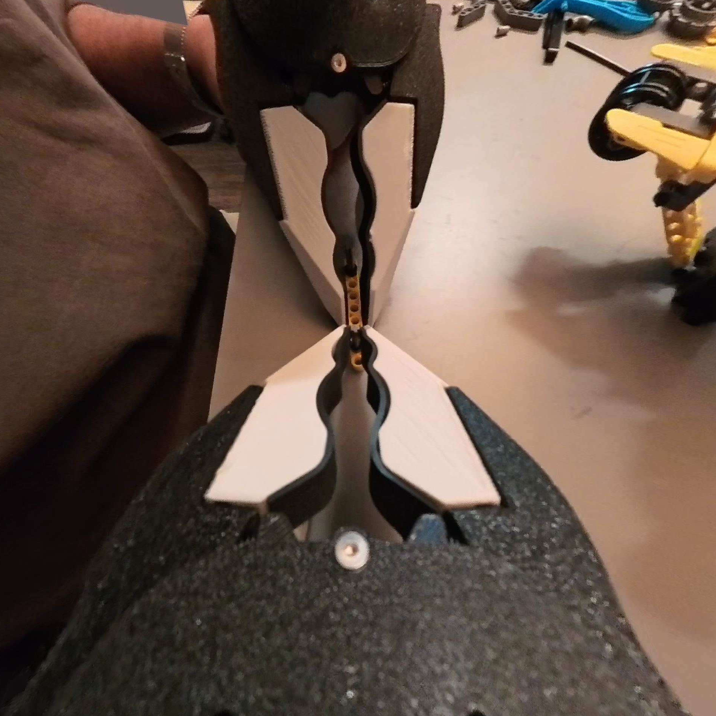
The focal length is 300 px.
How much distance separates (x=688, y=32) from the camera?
25.0cm

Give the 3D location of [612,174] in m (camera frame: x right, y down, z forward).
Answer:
(0.176, -0.127, 0.208)

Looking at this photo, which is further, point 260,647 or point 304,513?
point 304,513

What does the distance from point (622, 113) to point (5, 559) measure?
13.85 inches

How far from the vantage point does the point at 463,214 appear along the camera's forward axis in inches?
7.97

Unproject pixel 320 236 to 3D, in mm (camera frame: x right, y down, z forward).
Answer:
(-18, -58, 144)

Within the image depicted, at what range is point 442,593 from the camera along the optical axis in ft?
0.154

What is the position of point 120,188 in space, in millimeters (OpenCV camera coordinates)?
(-134, -96, 171)

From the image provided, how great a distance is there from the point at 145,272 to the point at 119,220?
30 millimetres

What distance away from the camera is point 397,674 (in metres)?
0.040

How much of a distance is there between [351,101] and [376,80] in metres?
0.025

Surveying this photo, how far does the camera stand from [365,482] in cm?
14.9

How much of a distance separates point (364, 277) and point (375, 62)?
8.6cm

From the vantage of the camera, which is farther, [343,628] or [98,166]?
[98,166]

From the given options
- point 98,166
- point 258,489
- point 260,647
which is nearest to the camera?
point 260,647

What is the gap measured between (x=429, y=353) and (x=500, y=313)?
0.163 feet

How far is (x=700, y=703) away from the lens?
0.116 m

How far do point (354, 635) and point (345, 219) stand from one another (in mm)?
210

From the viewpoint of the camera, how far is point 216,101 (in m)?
0.205

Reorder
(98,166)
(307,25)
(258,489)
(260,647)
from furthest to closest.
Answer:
(98,166) > (307,25) > (258,489) > (260,647)

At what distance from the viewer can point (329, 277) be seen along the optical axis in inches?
5.98

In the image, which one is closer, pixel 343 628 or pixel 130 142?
pixel 343 628

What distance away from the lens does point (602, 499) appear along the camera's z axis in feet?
0.465
